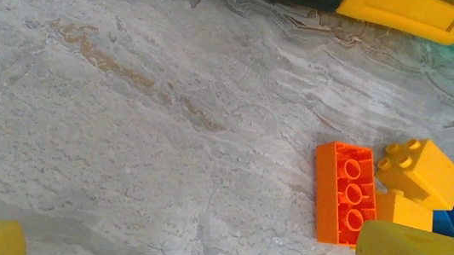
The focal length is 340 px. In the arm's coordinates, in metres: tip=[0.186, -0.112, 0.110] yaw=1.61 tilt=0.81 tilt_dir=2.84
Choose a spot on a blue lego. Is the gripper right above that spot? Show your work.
Blue lego: pixel (439, 223)
Where the gripper would land: (130, 229)
Gap right in the image ≈ 0.216 m
Gap up in the image ≈ 0.002 m
Image right, in the arm's axes = (cos(yaw), sin(yaw)) = (cos(1.61), sin(1.61)) = (-0.039, 0.999)
Image up, in the arm's axes = (-sin(yaw), cos(yaw)) = (-0.999, -0.039)
Move = gap right × image right + gap up × image up = 0.216 × (-0.039, 0.999) + 0.002 × (-0.999, -0.039) = (-0.010, 0.216) m
Target = tip + move = (0.186, -0.112) + (-0.010, 0.216) = (0.176, 0.104) m
Distance to move = √((-0.010)² + 0.216²) = 0.216 m
Lined up (within 0.02 m)? 0.216 ≥ 0.02, so no
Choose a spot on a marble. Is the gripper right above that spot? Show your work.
Marble: pixel (135, 109)
Where the gripper would land: (130, 229)
Gap right in the image ≈ 0.000 m
Gap up in the image ≈ 0.069 m
Image right, in the arm's axes = (cos(yaw), sin(yaw)) = (cos(1.61), sin(1.61)) = (-0.039, 0.999)
Image up, in the arm's axes = (-sin(yaw), cos(yaw)) = (-0.999, -0.039)
Move = gap right × image right + gap up × image up = 0.000 × (-0.039, 0.999) + 0.069 × (-0.999, -0.039) = (-0.069, -0.003) m
Target = tip + move = (0.186, -0.112) + (-0.069, -0.003) = (0.117, -0.115) m
Distance to move = √((-0.069)² + (-0.003)²) = 0.069 m
Lined up (within 0.02 m)? 0.069 ≥ 0.02, so no
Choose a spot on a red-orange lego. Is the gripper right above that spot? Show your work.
Red-orange lego: pixel (345, 177)
Where the gripper would land: (130, 229)
Gap right in the image ≈ 0.135 m
Gap up in the image ≈ 0.031 m
Image right, in the arm's axes = (cos(yaw), sin(yaw)) = (cos(1.61), sin(1.61)) = (-0.039, 0.999)
Image up, in the arm's axes = (-sin(yaw), cos(yaw)) = (-0.999, -0.039)
Move = gap right × image right + gap up × image up = 0.135 × (-0.039, 0.999) + 0.031 × (-0.999, -0.039) = (-0.036, 0.134) m
Target = tip + move = (0.186, -0.112) + (-0.036, 0.134) = (0.150, 0.022) m
Distance to move = √((-0.036)² + 0.134²) = 0.139 m
Lined up (within 0.02 m)? 0.139 ≥ 0.02, so no
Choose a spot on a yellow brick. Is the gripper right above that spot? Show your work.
Yellow brick: pixel (394, 207)
Where the gripper would land: (130, 229)
Gap right in the image ≈ 0.160 m
Gap up in the image ≈ 0.012 m
Image right, in the arm's axes = (cos(yaw), sin(yaw)) = (cos(1.61), sin(1.61)) = (-0.039, 0.999)
Image up, in the arm's axes = (-sin(yaw), cos(yaw)) = (-0.999, -0.039)
Move = gap right × image right + gap up × image up = 0.160 × (-0.039, 0.999) + 0.012 × (-0.999, -0.039) = (-0.018, 0.159) m
Target = tip + move = (0.186, -0.112) + (-0.018, 0.159) = (0.168, 0.047) m
Distance to move = √((-0.018)² + 0.159²) = 0.160 m
Lined up (within 0.02 m)? 0.160 ≥ 0.02, so no
